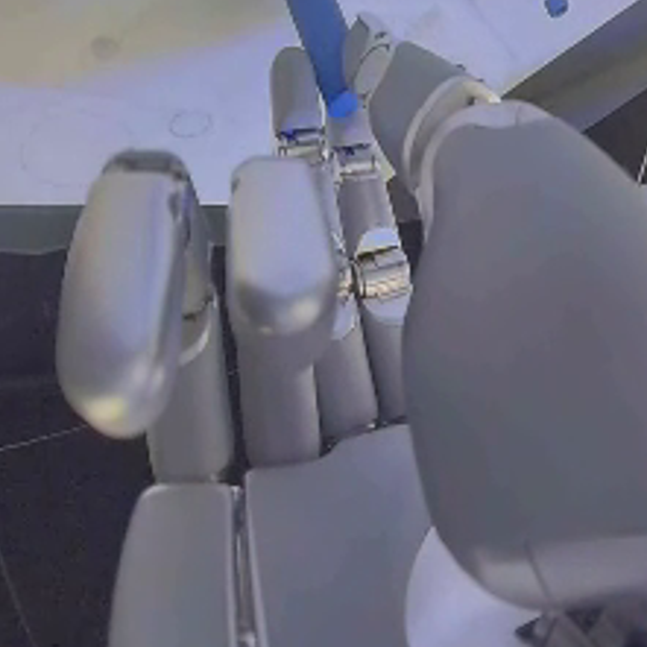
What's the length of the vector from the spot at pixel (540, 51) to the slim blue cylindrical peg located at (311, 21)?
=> The distance is about 22.9 centimetres.
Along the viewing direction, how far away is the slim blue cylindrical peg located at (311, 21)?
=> 11.2 centimetres.
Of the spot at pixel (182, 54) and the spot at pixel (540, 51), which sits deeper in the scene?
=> The spot at pixel (540, 51).
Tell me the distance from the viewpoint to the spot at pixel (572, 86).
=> It's about 33.0 centimetres away.
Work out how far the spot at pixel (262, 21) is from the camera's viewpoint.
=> Its depth is about 15.5 centimetres.
